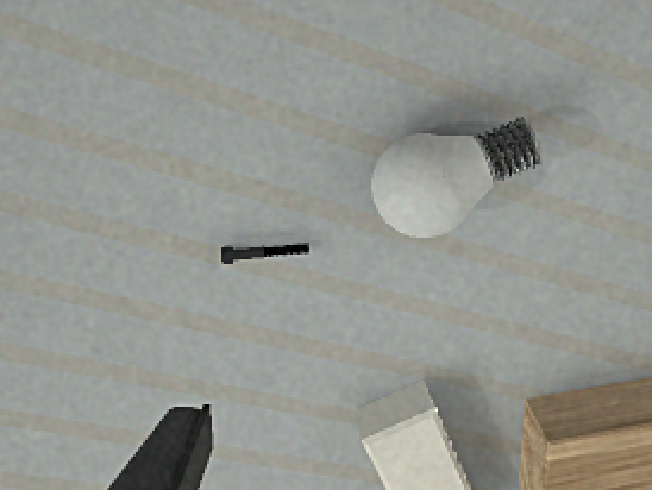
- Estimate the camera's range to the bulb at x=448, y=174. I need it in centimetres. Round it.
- 20 centimetres
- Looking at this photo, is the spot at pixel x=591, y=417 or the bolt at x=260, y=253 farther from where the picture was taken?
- The spot at pixel x=591, y=417
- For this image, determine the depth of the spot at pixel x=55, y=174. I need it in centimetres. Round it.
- 21 centimetres
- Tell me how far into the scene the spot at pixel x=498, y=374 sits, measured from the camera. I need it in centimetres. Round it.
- 27 centimetres
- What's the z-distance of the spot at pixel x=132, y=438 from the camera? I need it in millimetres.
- 254 millimetres
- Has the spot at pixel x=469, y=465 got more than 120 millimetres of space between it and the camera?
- Yes
